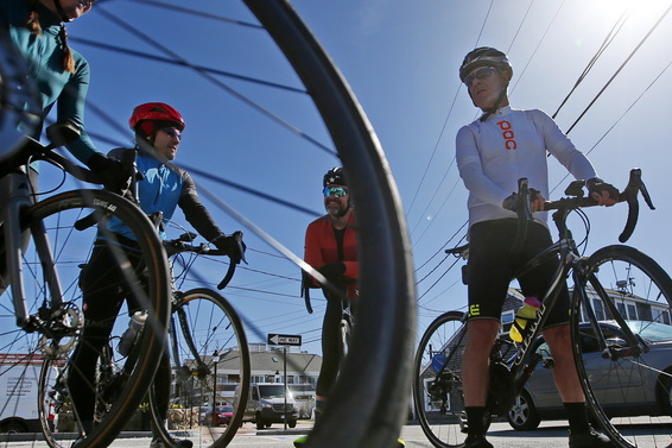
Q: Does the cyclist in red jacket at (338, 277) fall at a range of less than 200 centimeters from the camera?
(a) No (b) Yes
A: (a)
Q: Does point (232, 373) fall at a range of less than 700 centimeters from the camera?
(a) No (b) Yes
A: (b)
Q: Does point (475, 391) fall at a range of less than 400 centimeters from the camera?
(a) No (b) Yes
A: (b)
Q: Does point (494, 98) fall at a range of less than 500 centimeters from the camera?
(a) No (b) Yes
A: (b)
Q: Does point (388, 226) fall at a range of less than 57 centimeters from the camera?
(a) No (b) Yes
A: (a)
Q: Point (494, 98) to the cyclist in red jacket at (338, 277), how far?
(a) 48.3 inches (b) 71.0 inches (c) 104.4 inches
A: (a)
